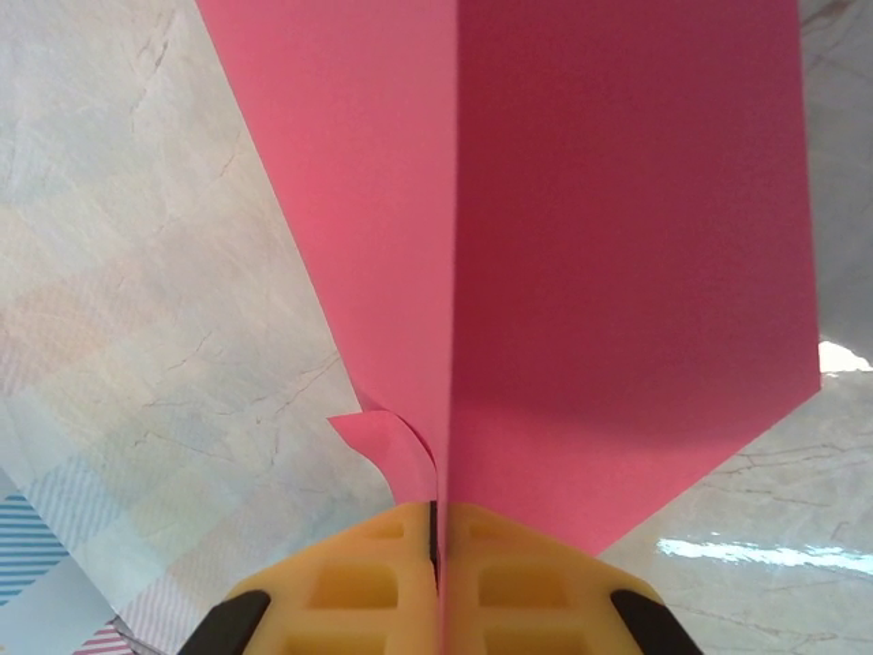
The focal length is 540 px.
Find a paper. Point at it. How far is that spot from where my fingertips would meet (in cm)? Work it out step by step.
Where the fingertips would meet: pixel (438, 531), depth ~ 9.3 cm
Paper: pixel (543, 201), depth ~ 8.6 cm
Ahead = object depth - fingertip depth = 8.6 - 9.3 = -0.7 cm
Right of the fingertips ~ 1.7 cm
Down from the fingertips ~ -5.6 cm
Straight-line distance = sqrt(ahead**2 + right**2 + down**2) = sqrt((-0.7)**2 + 1.7**2 + (-5.6)**2) = 5.9 cm
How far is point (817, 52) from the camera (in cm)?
6.3
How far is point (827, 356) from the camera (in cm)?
7.8
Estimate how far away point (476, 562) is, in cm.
6.9
